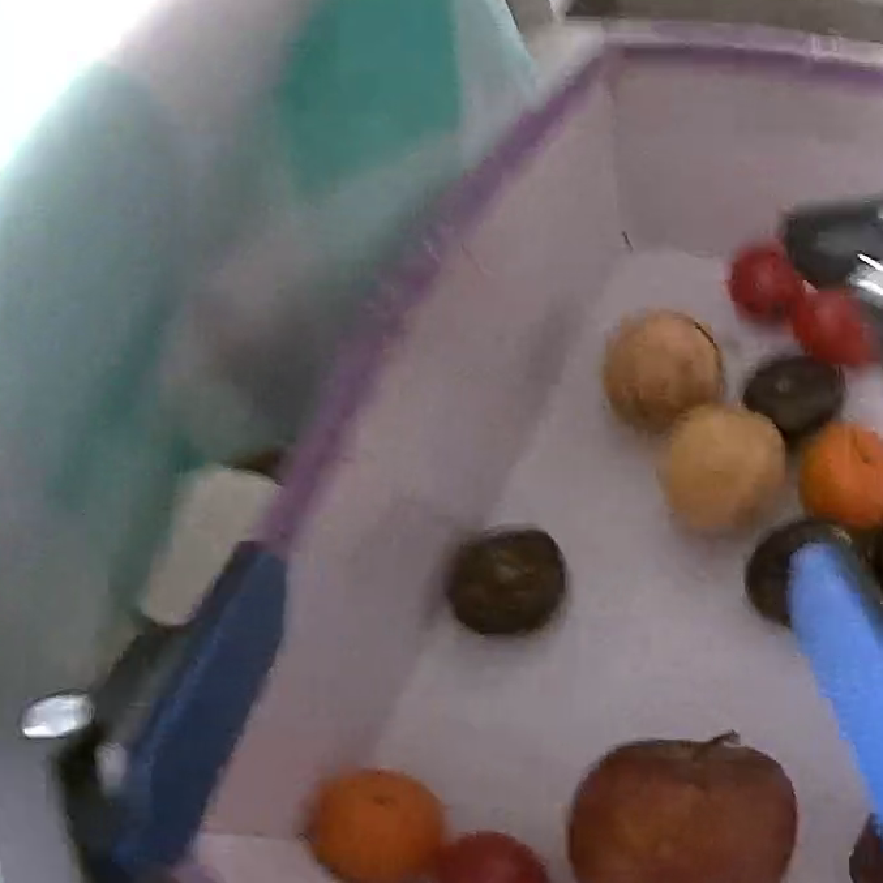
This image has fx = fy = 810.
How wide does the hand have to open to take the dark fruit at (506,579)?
Probably around 1.7 inches.
